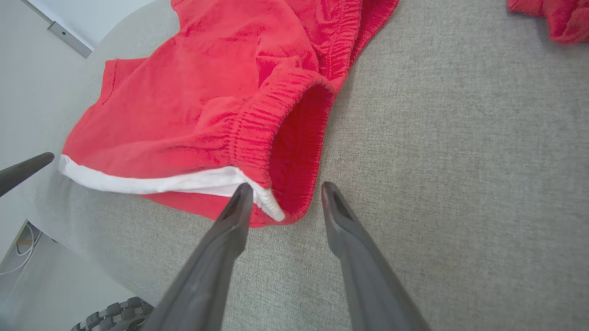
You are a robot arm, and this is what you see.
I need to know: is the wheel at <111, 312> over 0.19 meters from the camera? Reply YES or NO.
YES
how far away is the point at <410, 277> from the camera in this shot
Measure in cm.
It's 10 centimeters away.
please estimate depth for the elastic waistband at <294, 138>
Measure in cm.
Roughly 14 centimeters from the viewpoint.
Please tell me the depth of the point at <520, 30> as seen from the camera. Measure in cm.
It's about 11 centimeters away.
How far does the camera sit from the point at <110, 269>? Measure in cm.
The depth is 20 centimeters.
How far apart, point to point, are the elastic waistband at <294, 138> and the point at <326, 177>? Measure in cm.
3 centimeters or so.
